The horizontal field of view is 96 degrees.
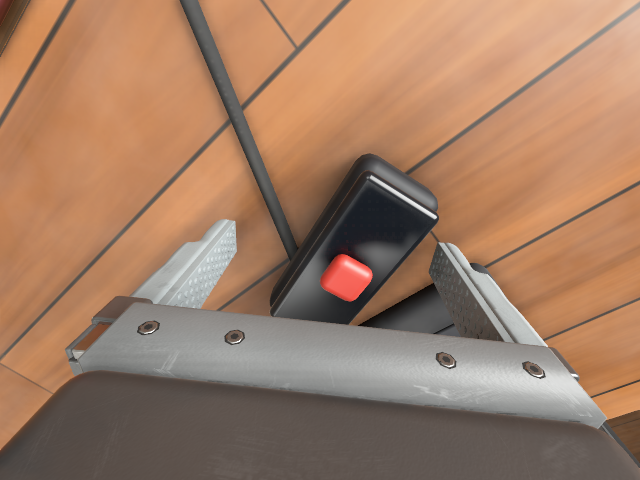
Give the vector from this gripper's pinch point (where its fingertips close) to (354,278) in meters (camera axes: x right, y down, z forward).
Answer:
(0.009, 0.015, -0.023)

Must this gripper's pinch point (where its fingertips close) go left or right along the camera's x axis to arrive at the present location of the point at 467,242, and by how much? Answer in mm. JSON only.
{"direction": "right", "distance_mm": 80}

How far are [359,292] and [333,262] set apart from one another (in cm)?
2.1

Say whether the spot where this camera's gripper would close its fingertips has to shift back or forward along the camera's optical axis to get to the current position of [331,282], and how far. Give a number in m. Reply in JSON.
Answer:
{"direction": "back", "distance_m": 0.021}

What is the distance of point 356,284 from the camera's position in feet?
0.466

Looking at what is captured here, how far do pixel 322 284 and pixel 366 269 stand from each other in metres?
0.023

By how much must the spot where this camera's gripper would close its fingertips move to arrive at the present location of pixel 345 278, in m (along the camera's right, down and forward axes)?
(0.004, 0.015, -0.023)

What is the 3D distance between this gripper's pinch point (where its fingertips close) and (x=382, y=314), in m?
0.067

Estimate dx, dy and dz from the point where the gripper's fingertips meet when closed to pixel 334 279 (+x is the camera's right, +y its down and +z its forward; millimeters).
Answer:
(-1, 15, -22)

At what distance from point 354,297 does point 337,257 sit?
23 mm

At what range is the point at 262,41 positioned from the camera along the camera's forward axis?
0.438ft

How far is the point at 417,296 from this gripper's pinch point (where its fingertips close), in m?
0.068

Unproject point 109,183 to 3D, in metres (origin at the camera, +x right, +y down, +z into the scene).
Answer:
(-0.123, -0.033, 0.169)

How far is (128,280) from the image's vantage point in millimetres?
201

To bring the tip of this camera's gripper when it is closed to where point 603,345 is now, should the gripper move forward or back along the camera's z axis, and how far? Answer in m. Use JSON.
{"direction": "forward", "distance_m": 0.040}

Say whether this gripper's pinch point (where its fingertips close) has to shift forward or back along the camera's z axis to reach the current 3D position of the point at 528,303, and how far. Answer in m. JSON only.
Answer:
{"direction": "forward", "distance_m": 0.027}

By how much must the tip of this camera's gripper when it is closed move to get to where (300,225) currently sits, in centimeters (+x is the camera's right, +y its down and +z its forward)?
(-2.0, -1.3, 1.1)

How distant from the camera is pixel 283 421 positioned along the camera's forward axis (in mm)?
52

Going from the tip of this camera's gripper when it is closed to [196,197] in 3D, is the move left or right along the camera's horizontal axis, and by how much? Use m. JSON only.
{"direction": "left", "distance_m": 0.080}

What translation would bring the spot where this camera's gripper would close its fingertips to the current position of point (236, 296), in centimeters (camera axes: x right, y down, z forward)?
(-6.6, 3.5, 3.8)
